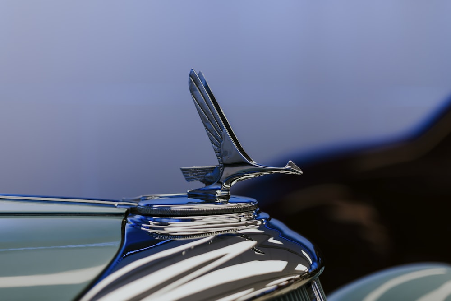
Prompt: Checking: how far is the hood ornament at <223, 149> from my camera right now?
Response: Approximately 33.8 centimeters.

Prompt: Estimate depth: the point at <183, 216>.
Response: Approximately 29.7 centimeters.

Prompt: Camera-to-point at <158, 215> range?
Response: Approximately 30.3 centimeters.

Prompt: What distance separates the point at <185, 219> from the camera?
Response: Approximately 29.5 centimeters.

Prompt: Say the depth of the point at <198, 80>.
Response: Approximately 34.8 centimeters.

